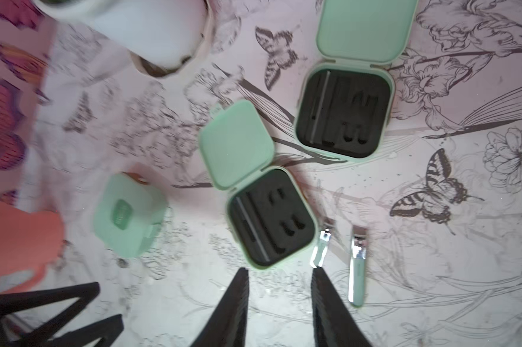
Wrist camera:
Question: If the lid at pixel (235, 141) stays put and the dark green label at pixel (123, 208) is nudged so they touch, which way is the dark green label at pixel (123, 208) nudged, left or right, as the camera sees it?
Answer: Right.

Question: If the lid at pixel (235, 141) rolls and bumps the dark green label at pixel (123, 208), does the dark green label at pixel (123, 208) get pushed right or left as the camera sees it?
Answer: Left.

